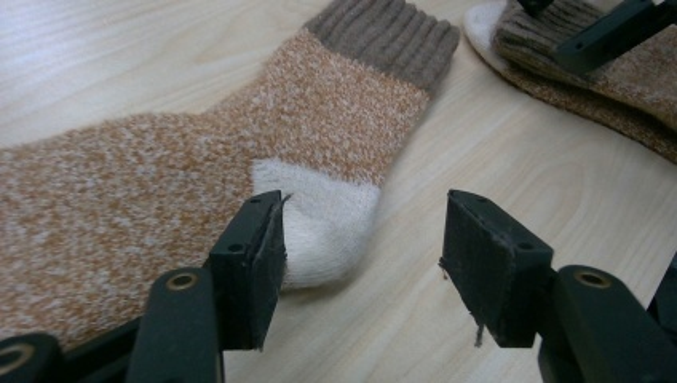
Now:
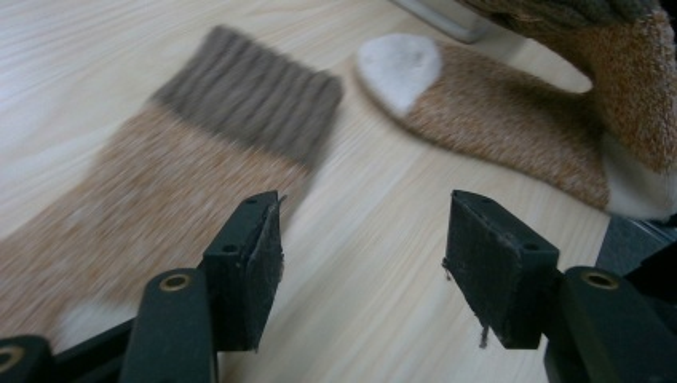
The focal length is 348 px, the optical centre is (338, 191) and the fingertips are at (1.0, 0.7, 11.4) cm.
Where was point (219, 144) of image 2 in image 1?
[359, 66]
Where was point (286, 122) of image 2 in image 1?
[414, 55]
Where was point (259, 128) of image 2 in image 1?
[392, 58]
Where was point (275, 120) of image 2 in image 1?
[405, 53]
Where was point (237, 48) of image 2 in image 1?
out of view
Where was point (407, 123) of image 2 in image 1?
[508, 75]
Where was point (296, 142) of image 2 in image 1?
[422, 72]
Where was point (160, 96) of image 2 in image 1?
[310, 26]
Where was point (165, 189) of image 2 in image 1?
[320, 91]
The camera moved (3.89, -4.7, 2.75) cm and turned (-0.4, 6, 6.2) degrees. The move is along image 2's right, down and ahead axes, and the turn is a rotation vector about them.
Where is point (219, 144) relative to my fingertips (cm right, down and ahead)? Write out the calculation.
Match in image 1: (359, 66)
Lens distortion: small
Without the rotation = (359, 66) rotated by (0.4, -6, -6.2) degrees = (309, 64)
Disparity in x = 309 - 219 = 90 px
Pixels from centre = 309 - 338 = -29 px
Depth = (focal length * move right - pixels from centre * move ahead) / disparity = (348 * 3.89 - (-29) * 2.75) / 90 = (1353.72 - (-79.75)) / 90 = 1433.47 / 90 = 15.9 cm
Right of the camera = (x - centre x) * depth / focal length = (219 - 338) * 15.9 / 348 = -5.4 cm
Down from the camera = (y - centre y) * depth / focal length = (144 - 191) * 15.9 / 348 = -2.1 cm
Offset = (right, down, depth) - fingertips = (-5.4, -2.1, 15.9) - (1.0, 0.7, 11.4) = (-6.4, -2.8, 4.5) cm
Would the fingertips close on that exact spot? no
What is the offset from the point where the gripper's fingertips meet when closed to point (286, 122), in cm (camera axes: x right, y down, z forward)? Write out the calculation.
Match in image 1: (414, 55)
Lens distortion: small
Without the rotation = (414, 55) rotated by (0.4, -6, -6.2) degrees = (362, 49)
Disparity in x = 362 - 286 = 76 px
Pixels from centre = 362 - 338 = 24 px
Depth = (focal length * move right - pixels from centre * move ahead) / disparity = (348 * 3.89 - 24 * 2.75) / 76 = (1353.72 - 66) / 76 = 1287.72 / 76 = 16.9 cm
Right of the camera = (x - centre x) * depth / focal length = (286 - 338) * 16.9 / 348 = -2.5 cm
Down from the camera = (y - centre y) * depth / focal length = (122 - 191) * 16.9 / 348 = -3.4 cm
Offset = (right, down, depth) - fingertips = (-2.5, -3.4, 16.9) - (1.0, 0.7, 11.4) = (-3.5, -4.1, 5.5) cm
Would the fingertips close on that exact spot? no
